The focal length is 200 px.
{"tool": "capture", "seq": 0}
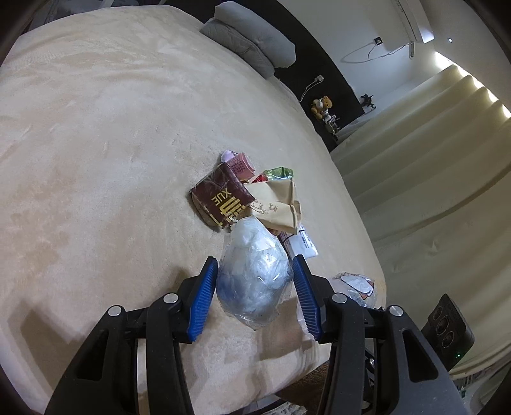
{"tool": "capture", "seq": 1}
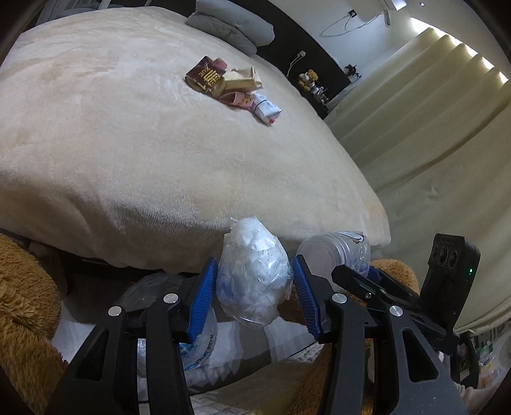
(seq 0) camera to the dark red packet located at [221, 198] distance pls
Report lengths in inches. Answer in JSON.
{"value_in": 8.3}
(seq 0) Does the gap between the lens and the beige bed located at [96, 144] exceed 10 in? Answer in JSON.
{"value": false}
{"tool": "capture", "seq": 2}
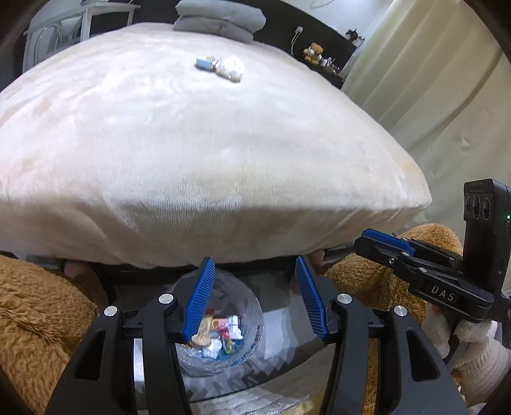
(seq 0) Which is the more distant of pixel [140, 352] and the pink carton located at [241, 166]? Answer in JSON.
{"value": "pink carton located at [241, 166]"}
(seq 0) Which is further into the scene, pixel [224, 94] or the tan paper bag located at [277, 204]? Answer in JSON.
{"value": "pixel [224, 94]"}
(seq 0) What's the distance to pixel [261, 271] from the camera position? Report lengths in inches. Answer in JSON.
{"value_in": 3.8}
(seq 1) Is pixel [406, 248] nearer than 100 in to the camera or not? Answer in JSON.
{"value": true}
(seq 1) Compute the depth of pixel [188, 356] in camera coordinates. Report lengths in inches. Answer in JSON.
{"value_in": 15.6}
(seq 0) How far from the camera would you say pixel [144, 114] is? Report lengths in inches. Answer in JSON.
{"value_in": 8.2}
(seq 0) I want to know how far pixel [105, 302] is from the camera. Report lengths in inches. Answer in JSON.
{"value_in": 4.0}
